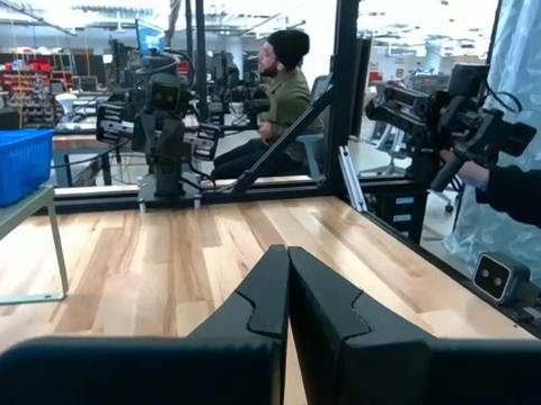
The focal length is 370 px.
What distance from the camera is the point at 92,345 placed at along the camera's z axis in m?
0.033

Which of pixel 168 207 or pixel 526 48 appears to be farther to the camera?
pixel 526 48

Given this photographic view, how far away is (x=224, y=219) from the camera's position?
2.252ft

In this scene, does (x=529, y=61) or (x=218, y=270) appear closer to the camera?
(x=218, y=270)

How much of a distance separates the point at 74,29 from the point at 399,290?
3329mm

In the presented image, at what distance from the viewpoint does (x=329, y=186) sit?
0.855 metres

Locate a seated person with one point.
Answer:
(284, 96)

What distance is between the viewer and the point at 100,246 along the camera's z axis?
0.579 metres

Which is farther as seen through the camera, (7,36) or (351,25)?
(7,36)

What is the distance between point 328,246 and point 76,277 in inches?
15.04

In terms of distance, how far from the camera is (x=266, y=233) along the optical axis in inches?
25.14

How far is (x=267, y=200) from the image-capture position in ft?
2.580

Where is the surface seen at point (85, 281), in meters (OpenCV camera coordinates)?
(-0.256, 0.110, 0.490)

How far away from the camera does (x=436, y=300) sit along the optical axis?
18.28 inches

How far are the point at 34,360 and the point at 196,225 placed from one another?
0.639m

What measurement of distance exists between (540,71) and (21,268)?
2.182 metres

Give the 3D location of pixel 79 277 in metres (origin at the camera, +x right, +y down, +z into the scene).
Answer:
(-0.269, 0.106, 0.498)

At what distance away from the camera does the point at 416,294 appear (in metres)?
0.476
